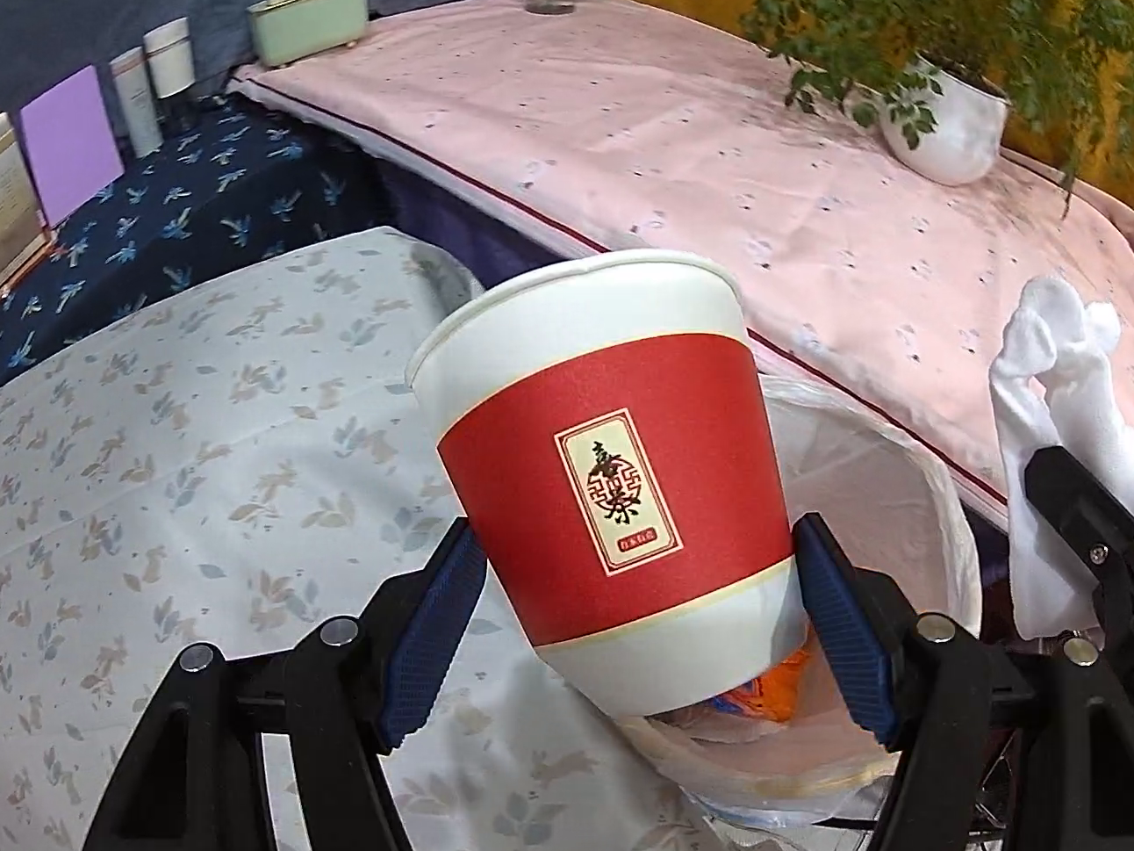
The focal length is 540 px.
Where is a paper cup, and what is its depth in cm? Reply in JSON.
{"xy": [590, 400], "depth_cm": 9.5}
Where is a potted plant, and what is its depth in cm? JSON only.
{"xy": [927, 24], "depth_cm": 48.1}
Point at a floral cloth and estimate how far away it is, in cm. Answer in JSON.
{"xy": [225, 467], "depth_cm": 25.7}
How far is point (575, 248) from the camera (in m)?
0.392
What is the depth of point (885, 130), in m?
0.563
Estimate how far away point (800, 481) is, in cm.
38.7
